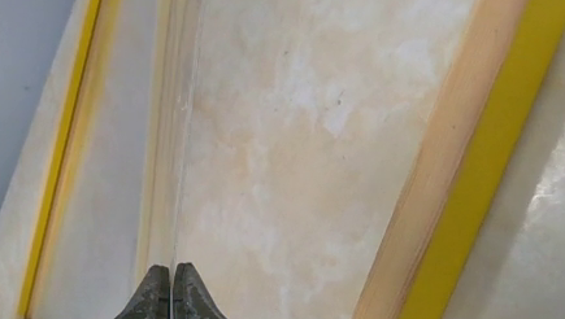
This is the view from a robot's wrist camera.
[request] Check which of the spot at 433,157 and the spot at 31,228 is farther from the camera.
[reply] The spot at 31,228 is further away.
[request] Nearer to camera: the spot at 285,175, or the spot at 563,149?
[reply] That would be the spot at 563,149.
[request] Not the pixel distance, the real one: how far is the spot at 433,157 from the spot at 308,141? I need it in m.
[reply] roughly 0.074 metres
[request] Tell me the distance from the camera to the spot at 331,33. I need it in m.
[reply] The spot at 331,33 sits about 0.227 metres away.
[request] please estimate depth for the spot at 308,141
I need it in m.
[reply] The spot at 308,141 sits about 0.227 metres away.
